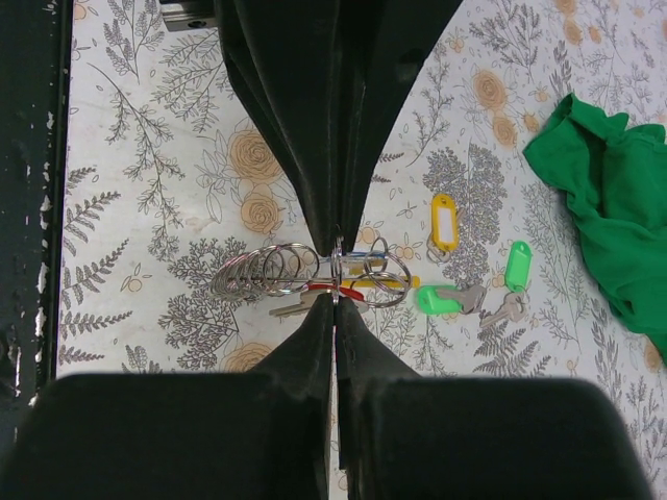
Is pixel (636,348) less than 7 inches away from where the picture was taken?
No.
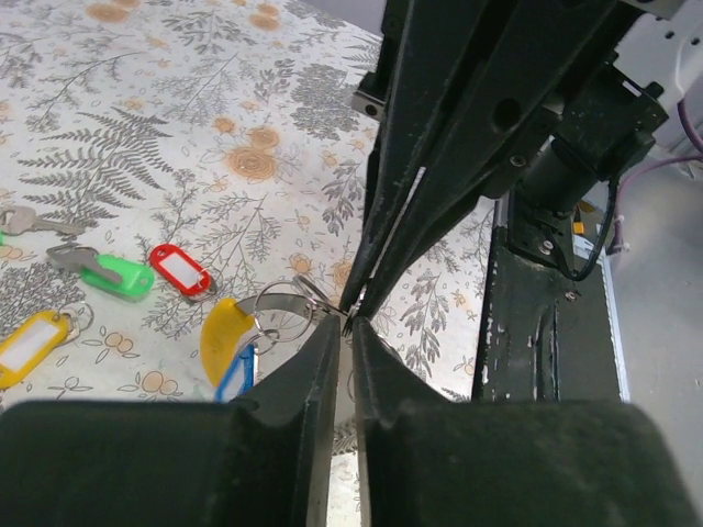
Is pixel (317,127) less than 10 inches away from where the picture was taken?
No.
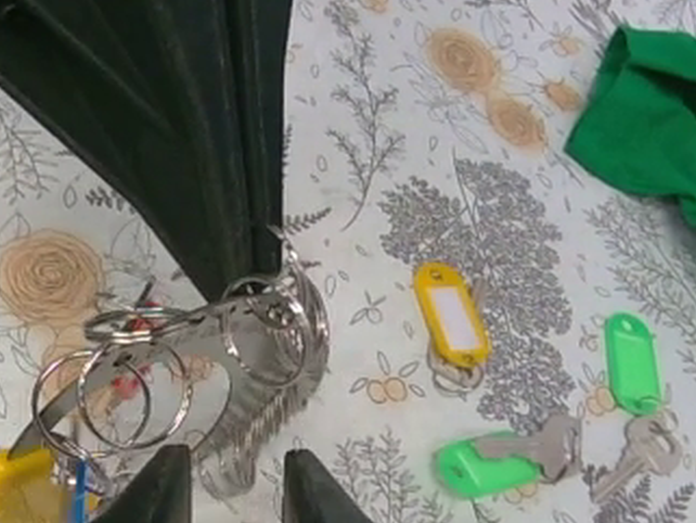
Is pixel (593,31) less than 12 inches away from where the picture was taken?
No.
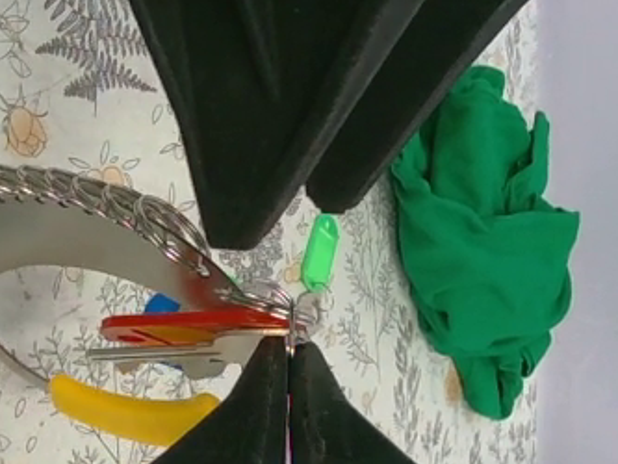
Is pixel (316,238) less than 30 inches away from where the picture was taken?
Yes.
